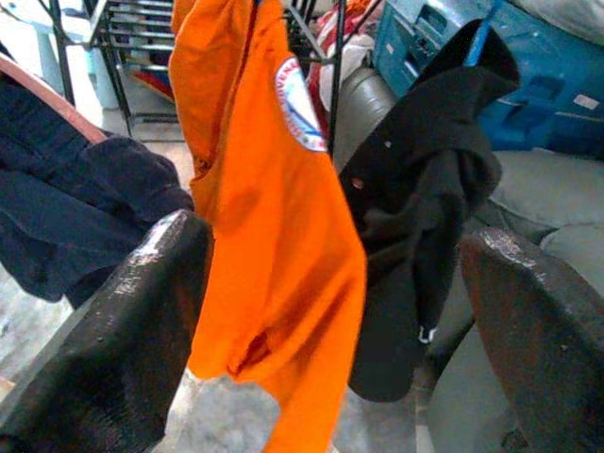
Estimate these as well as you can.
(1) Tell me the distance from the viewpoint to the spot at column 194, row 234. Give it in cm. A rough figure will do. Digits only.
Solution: 9
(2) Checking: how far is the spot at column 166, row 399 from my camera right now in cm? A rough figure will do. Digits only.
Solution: 7
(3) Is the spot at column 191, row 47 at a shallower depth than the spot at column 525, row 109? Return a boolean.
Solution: True
